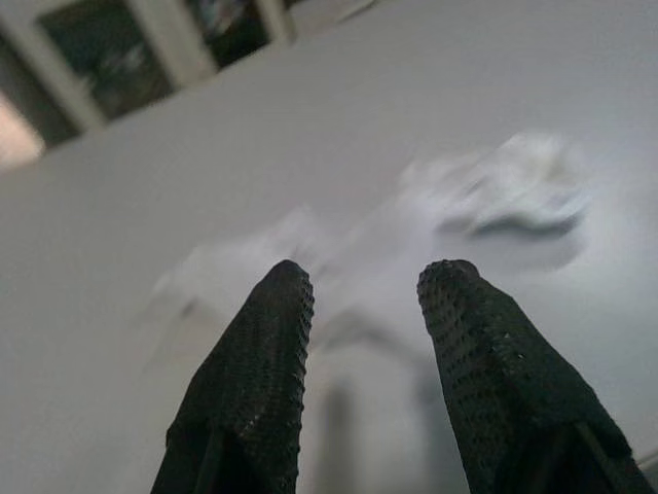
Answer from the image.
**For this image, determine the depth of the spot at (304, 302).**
8.8 centimeters

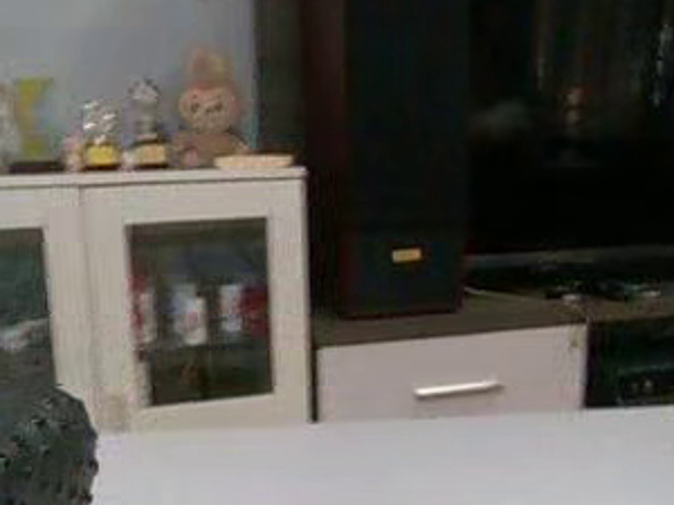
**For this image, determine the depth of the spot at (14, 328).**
121.3 centimeters

